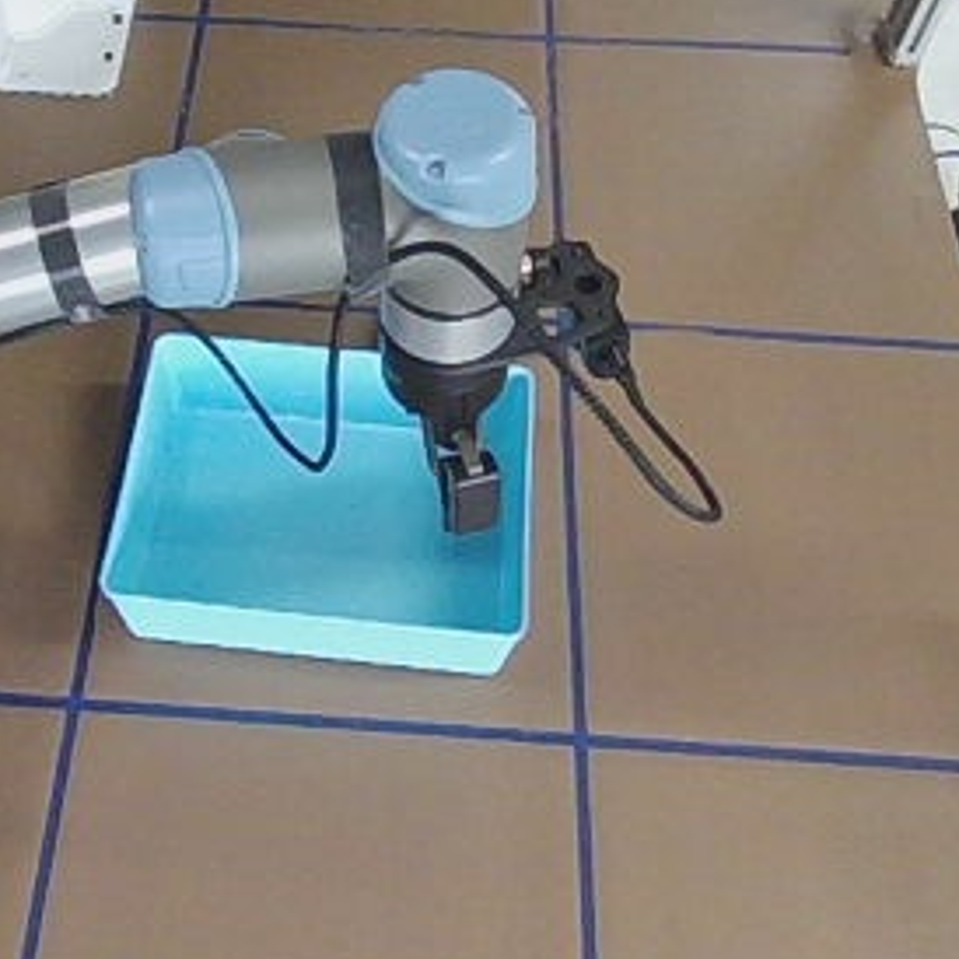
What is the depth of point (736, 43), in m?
1.458
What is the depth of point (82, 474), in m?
1.143
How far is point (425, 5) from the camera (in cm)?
150.2
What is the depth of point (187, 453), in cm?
113.8
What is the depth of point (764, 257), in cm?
128.7
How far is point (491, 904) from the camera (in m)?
0.938
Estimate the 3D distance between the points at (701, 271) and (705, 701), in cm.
44.0
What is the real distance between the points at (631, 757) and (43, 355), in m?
0.627
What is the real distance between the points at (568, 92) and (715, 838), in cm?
78.7
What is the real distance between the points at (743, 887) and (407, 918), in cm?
24.8
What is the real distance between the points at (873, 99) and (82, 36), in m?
0.872
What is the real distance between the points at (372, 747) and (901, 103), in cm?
91.8
